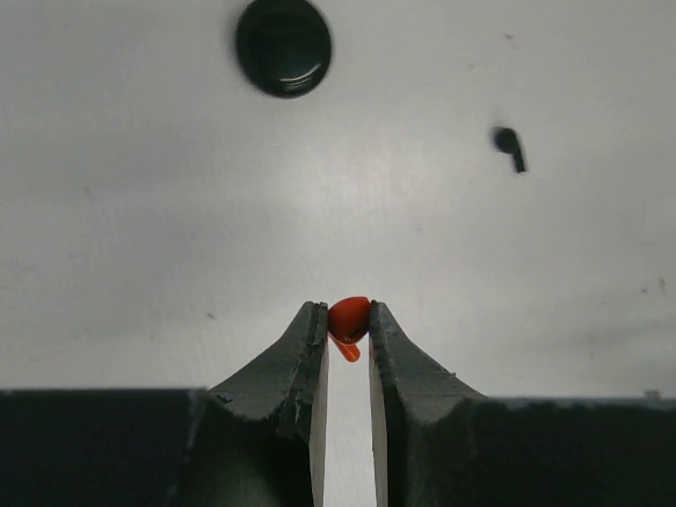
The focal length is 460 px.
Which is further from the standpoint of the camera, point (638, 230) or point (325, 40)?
point (638, 230)

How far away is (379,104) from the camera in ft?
0.834

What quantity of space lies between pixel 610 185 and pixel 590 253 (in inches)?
1.87

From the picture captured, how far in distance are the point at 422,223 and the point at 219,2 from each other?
0.161 m

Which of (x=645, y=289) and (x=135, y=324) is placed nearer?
(x=135, y=324)

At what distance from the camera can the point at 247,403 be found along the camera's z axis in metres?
0.070

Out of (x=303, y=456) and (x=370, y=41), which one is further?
(x=370, y=41)

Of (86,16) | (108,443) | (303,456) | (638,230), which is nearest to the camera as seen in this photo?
(108,443)

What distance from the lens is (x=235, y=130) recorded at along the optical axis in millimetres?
242

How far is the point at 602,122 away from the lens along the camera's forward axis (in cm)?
28.5

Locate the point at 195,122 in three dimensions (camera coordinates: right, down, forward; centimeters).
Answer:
(-7.4, -6.8, 23.7)

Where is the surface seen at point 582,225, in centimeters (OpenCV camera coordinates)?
(16.4, -1.9, 30.0)

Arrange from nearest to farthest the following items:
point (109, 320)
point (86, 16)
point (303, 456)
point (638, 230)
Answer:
point (303, 456) < point (86, 16) < point (109, 320) < point (638, 230)

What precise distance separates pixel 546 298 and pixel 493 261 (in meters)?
0.052

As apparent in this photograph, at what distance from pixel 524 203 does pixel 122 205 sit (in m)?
0.237

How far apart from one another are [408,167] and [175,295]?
0.152 meters

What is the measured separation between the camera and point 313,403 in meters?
0.082

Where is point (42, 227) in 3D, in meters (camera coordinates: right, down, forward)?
(-0.152, -0.013, 0.235)

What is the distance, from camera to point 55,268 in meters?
0.241

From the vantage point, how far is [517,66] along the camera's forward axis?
0.869 feet

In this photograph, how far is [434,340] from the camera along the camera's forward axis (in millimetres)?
298

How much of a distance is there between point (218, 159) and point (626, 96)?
257mm

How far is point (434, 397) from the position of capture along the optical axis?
0.073 metres
